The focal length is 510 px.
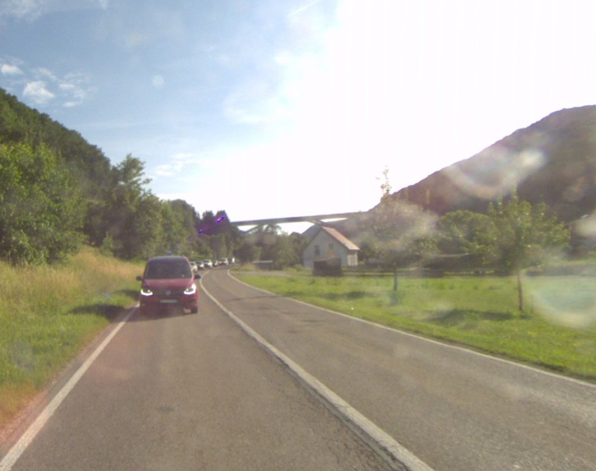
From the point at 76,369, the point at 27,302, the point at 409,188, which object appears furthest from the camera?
the point at 409,188

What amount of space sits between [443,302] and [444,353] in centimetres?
1534

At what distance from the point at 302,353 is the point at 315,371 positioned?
1487mm

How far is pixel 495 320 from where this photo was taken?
1667 cm

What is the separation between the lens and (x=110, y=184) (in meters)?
60.8

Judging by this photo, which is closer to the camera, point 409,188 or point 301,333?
point 301,333

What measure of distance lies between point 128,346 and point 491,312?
1405 cm

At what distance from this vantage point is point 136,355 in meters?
8.73

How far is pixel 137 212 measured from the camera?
57.9 metres

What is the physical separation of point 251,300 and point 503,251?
8.92 metres

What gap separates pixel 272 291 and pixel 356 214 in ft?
25.9

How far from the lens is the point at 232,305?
18.4 m

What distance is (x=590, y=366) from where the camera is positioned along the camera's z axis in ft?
33.0

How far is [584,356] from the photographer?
11164mm

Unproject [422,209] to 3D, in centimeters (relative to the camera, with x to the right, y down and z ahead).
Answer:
(578, -128, 2936)

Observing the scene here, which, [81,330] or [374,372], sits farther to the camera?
[81,330]

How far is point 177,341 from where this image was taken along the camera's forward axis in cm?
1035

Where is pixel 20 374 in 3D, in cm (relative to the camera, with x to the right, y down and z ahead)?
(-380, 190, 623)

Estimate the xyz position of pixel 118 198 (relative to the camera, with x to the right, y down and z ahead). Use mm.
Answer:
(-21289, -4530, 57391)

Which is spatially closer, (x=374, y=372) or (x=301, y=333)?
(x=374, y=372)

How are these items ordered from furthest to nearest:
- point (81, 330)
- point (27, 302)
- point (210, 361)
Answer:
1. point (27, 302)
2. point (81, 330)
3. point (210, 361)

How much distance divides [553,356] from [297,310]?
731 cm

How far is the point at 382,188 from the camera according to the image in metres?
31.6
